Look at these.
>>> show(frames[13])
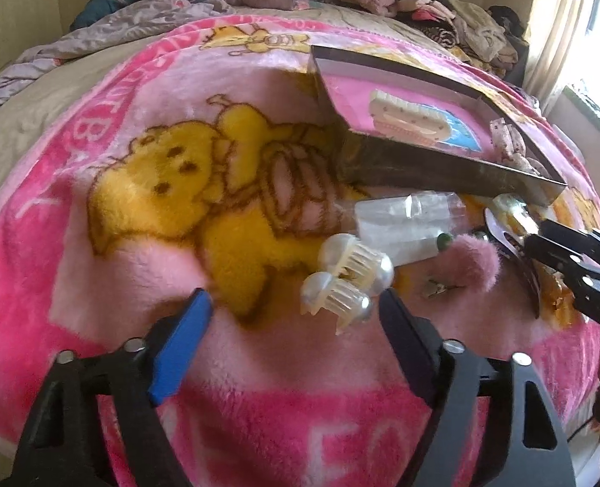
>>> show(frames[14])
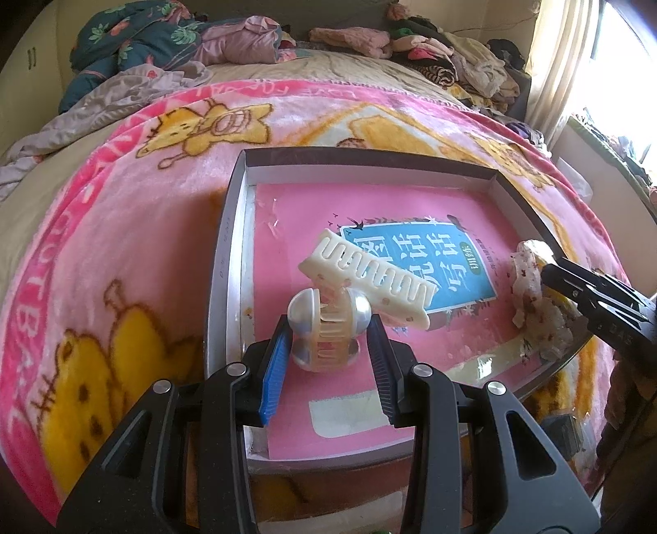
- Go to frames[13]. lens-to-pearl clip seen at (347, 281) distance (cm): 11.4
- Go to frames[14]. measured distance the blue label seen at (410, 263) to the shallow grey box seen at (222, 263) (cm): 13.1
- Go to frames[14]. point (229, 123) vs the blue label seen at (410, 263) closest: blue label seen at (410, 263)
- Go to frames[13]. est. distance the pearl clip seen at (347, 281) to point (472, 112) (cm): 39.8
